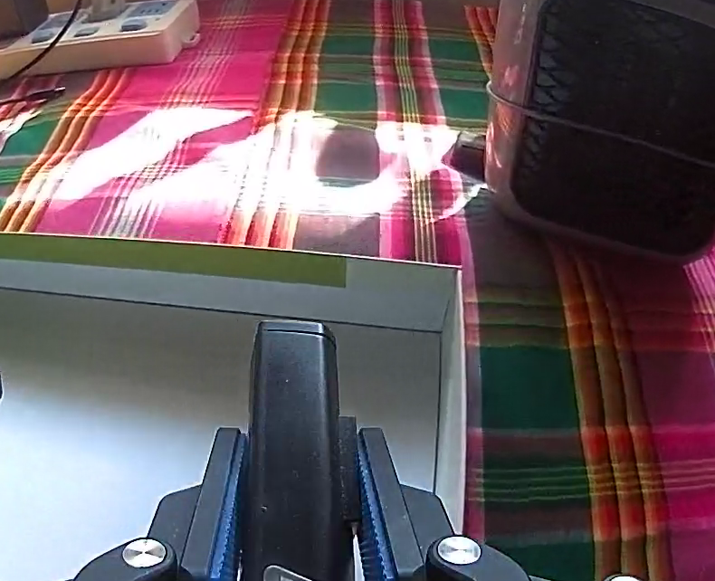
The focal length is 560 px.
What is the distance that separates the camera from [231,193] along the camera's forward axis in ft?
0.833

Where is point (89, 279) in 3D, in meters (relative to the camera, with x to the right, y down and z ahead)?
(-0.103, -0.005, 0.198)

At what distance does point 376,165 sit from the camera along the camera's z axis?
0.880ft

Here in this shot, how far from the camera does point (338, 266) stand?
0.180 metres

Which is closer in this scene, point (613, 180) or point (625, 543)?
point (625, 543)

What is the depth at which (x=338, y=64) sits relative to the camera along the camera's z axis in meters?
0.345

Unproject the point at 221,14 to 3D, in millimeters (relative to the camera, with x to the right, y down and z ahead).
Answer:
(-107, -229, 410)

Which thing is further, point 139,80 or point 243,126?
point 139,80

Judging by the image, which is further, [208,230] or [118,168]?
[118,168]

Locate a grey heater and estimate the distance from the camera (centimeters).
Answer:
(637, 87), 17.2 centimeters

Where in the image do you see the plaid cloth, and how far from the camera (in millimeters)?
(703, 423), 181 millimeters

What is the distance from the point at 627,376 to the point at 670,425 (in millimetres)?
26

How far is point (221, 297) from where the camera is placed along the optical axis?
0.197 metres

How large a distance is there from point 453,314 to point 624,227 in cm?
9.5

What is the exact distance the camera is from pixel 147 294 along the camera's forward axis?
0.201m

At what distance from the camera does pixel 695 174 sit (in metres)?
0.183

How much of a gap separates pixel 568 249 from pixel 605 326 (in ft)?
0.139

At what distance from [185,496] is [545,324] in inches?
6.23

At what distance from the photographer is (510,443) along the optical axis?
0.176 meters
